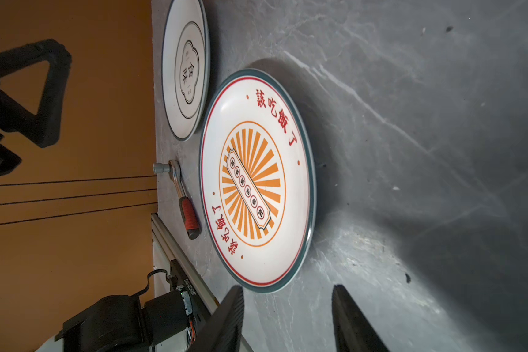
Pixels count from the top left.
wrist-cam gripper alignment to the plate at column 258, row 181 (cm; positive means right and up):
[-2.4, 0.0]
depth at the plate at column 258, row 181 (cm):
18.8
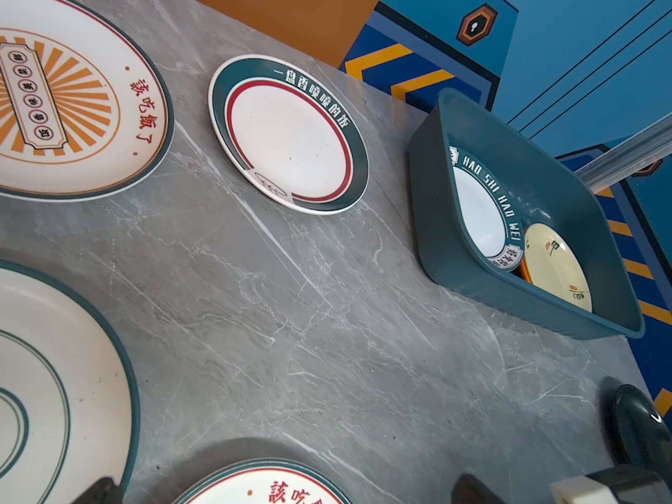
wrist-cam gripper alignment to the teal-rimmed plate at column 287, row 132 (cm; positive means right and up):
[0.5, 7.3]
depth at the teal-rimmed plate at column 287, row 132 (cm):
36.4
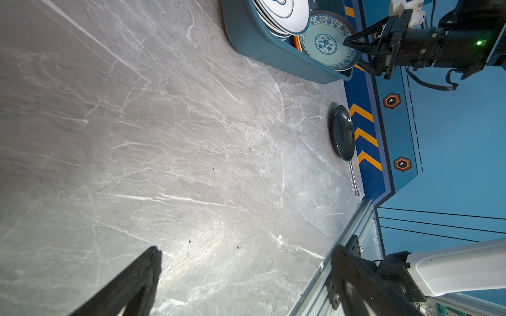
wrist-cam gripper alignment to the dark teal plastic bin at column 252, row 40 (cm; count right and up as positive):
[1.1, 11.1]
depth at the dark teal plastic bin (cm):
24.4
